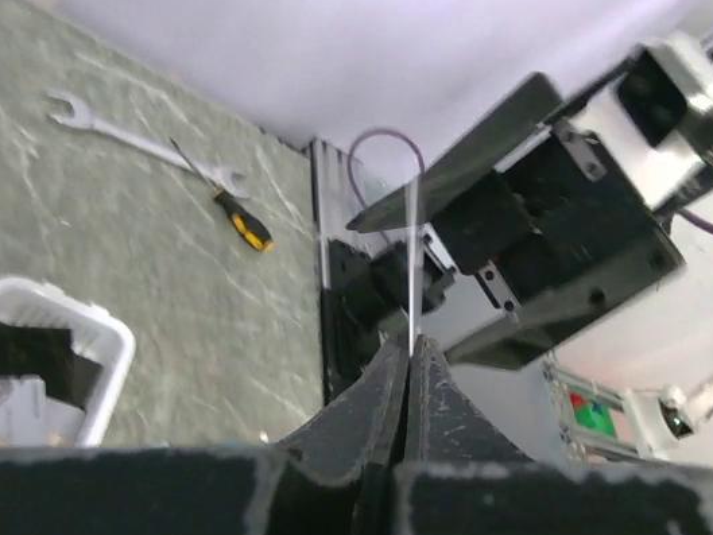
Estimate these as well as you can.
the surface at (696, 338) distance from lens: 229 cm
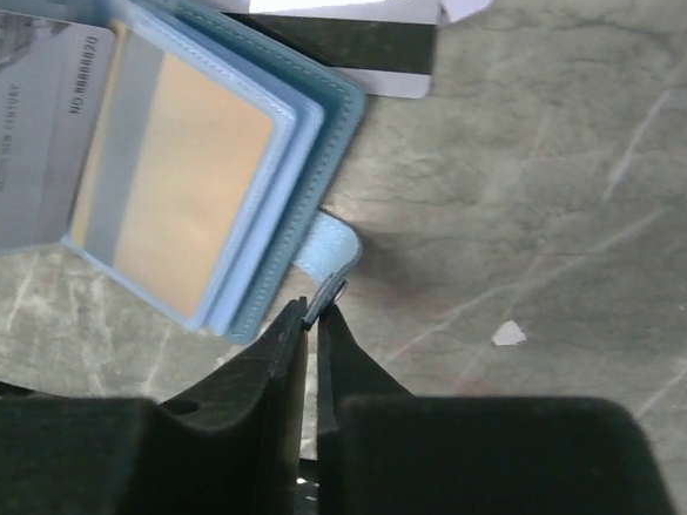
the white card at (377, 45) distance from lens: 14 cm
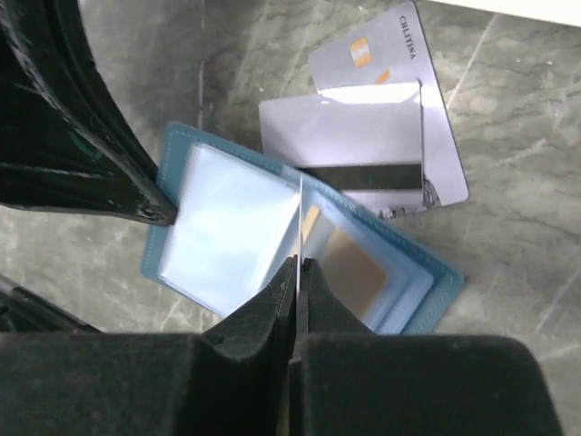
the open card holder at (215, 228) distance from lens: 21 cm
